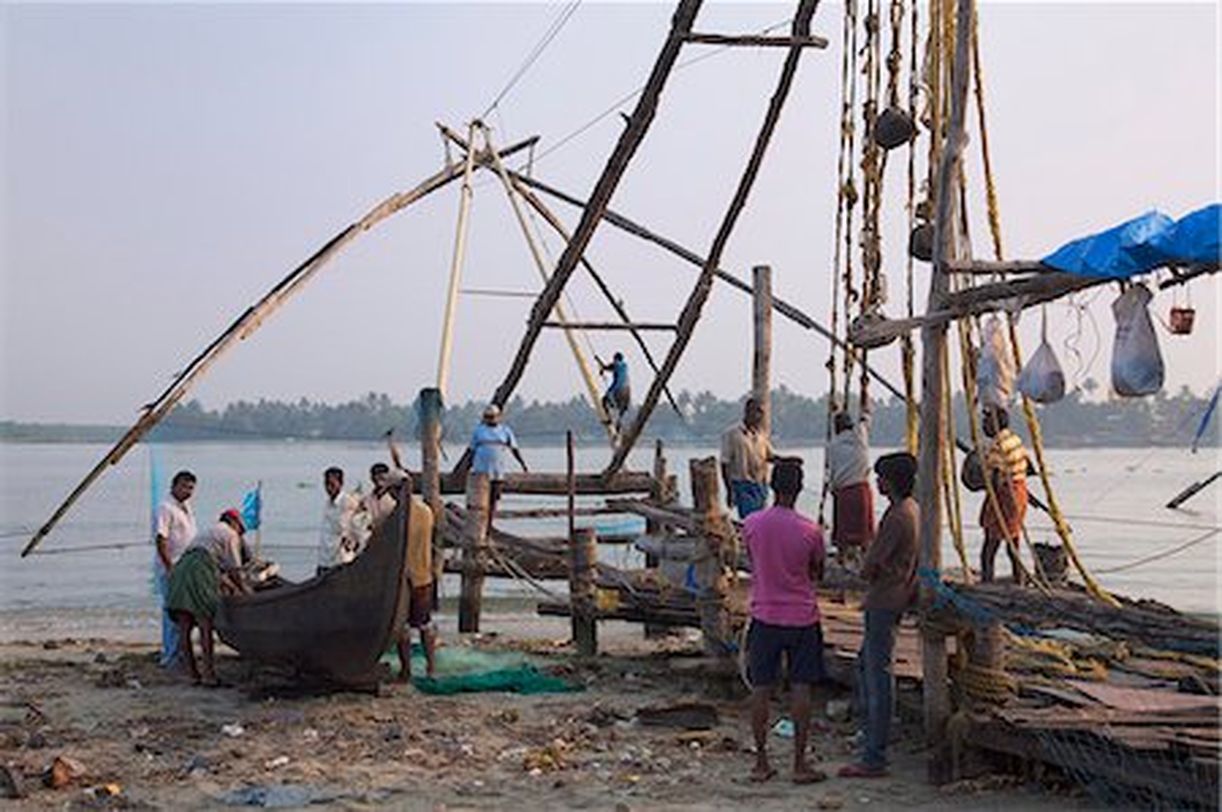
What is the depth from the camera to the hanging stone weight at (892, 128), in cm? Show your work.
Edges: (891, 106), (891, 150)
True size parallel to the image plane ≈ 31.7 cm
Size in pixels = 150 - 106 = 44 px
Focal length ≈ 1350 px
Distance from the camera = focal length · true size / size in pixels = 1350 · 31.7 / 44 = 972.6 cm
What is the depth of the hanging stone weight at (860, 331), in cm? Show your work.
Edges: (847, 337), (897, 337)
True size parallel to the image plane ≈ 31.3 cm
Size in pixels = 897 - 847 = 50 px
Distance from the camera = focal length · true size / size in pixels = 1350 · 31.3 / 50 = 845.1 cm
